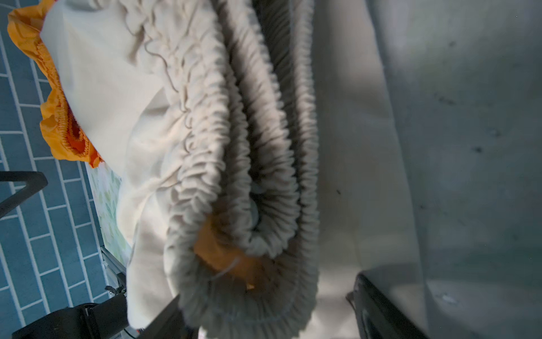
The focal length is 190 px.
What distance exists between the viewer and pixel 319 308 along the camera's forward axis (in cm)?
11.1

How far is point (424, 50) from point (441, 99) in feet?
0.057

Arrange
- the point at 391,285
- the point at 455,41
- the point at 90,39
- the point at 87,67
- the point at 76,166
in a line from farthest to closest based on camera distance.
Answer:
1. the point at 76,166
2. the point at 87,67
3. the point at 90,39
4. the point at 391,285
5. the point at 455,41

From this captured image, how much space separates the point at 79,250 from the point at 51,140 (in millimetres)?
328

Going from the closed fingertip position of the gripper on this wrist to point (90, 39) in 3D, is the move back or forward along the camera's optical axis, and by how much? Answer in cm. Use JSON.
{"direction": "forward", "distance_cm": 3.0}

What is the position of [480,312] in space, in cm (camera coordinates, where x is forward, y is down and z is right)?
(7.1, 4.8, 7.7)

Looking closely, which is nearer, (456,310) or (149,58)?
(456,310)

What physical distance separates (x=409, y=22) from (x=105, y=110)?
0.225m

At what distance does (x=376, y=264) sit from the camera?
0.091 m

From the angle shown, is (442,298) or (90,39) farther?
(90,39)

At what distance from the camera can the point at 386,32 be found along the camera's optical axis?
0.073 m

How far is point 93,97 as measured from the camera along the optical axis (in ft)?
0.542

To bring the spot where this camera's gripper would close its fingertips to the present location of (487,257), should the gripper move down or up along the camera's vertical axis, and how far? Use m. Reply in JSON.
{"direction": "up", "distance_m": 0.023}

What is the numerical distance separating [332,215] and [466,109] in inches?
2.50

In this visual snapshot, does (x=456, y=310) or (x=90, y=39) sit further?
(x=90, y=39)

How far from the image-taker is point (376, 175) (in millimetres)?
84

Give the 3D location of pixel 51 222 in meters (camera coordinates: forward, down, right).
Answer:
(0.507, 0.117, -0.596)

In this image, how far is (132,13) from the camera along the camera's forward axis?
9.2 centimetres

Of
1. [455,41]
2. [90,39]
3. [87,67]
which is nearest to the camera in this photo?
[455,41]

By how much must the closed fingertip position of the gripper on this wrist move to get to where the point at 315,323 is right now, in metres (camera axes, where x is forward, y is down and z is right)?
(0.019, 0.032, 0.025)

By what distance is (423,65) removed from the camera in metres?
0.069

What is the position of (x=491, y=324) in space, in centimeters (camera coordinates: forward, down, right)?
(6.9, 5.1, 7.9)

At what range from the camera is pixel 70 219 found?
21.05 inches

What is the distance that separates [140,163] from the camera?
14.6 centimetres

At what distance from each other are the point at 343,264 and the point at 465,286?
4.6cm

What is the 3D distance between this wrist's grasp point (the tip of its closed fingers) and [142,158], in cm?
12.6

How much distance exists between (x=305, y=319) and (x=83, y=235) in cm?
75.6
